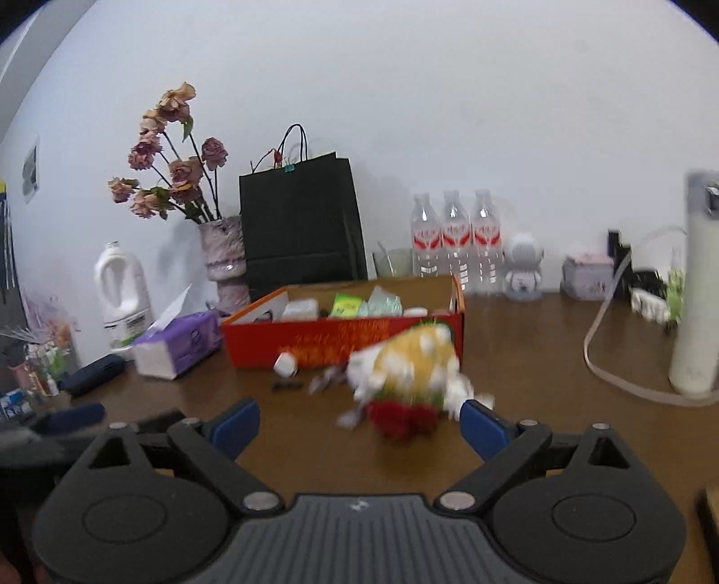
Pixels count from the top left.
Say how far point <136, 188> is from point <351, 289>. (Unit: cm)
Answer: 64.2
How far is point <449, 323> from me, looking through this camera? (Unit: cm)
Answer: 36.9
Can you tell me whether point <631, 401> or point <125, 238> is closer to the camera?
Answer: point <631, 401>
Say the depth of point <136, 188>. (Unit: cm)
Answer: 67.5
